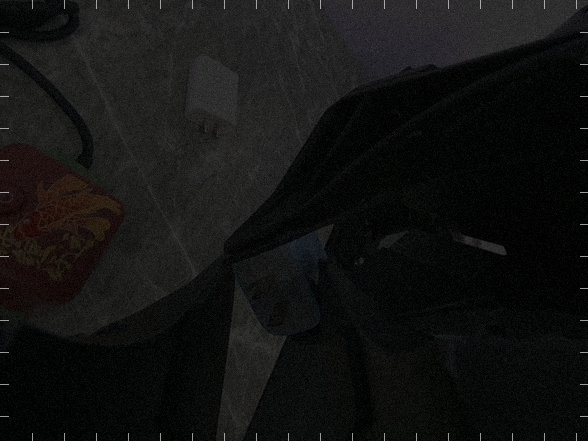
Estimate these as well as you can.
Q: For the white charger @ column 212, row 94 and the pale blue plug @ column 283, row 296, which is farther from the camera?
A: the white charger
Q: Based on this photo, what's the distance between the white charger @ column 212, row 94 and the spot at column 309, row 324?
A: approximately 25.7 cm
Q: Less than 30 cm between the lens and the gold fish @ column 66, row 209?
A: yes
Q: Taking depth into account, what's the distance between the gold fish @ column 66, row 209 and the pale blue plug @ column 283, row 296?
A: approximately 10.3 cm
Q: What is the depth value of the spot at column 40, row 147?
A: approximately 24.0 cm
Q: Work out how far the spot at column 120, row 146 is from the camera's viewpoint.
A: approximately 28.1 cm
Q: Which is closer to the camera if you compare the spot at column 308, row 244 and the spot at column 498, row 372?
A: the spot at column 498, row 372
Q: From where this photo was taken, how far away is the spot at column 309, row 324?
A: approximately 14.4 cm
